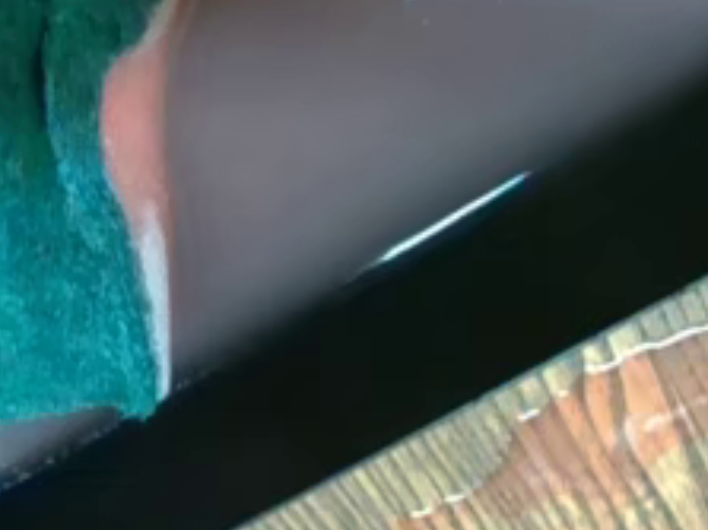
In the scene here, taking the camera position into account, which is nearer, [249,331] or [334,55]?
[334,55]

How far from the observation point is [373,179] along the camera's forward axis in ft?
0.602

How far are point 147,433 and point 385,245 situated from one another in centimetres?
5.9

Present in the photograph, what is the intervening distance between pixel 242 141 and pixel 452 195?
0.040 metres

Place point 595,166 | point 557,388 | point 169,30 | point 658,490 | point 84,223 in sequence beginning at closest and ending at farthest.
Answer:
1. point 84,223
2. point 169,30
3. point 595,166
4. point 557,388
5. point 658,490

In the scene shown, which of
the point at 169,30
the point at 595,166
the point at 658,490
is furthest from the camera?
the point at 658,490

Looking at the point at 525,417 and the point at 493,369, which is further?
the point at 525,417

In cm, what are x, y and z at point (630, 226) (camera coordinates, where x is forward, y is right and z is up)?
(17.3, 4.5, 0.6)

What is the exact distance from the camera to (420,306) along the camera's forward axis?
0.605 ft

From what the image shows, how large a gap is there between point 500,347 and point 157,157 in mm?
64

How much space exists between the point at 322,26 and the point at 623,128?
5.7 centimetres

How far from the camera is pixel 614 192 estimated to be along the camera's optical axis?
17.9cm

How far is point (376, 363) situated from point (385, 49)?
5.4 cm

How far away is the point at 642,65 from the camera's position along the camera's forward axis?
0.179 m

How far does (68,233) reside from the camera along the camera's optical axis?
14.1 cm

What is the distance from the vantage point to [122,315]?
150mm

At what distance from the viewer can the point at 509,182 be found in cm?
18.8

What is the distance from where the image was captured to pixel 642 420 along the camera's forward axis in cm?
24.0

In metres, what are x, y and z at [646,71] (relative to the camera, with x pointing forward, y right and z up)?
(0.180, 0.050, 0.033)

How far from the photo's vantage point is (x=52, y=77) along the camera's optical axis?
128mm

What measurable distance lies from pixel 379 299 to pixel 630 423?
0.082m

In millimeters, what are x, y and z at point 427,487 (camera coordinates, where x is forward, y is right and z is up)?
(240, 16, -51)

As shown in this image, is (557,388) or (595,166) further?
(557,388)
